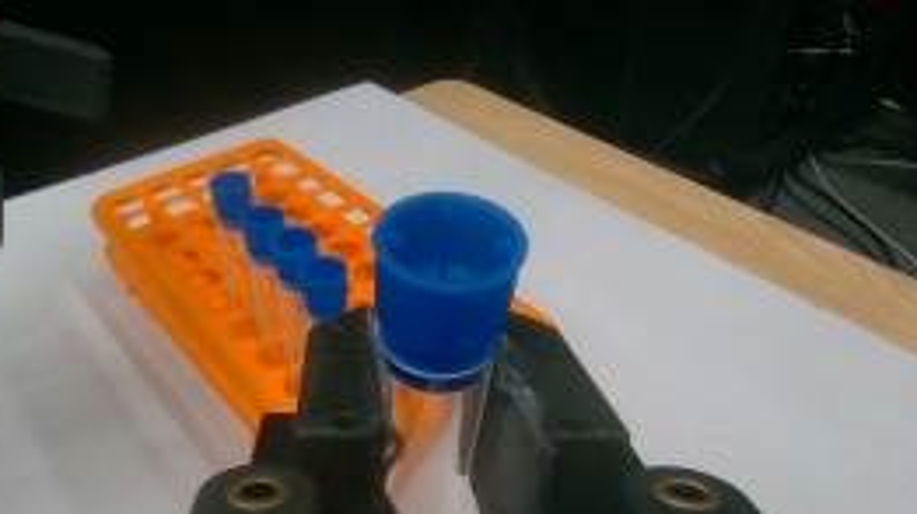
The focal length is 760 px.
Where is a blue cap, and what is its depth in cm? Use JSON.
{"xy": [453, 288], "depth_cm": 7.0}
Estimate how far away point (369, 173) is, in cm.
53.0
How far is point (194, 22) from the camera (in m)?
1.178
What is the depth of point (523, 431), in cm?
7.6
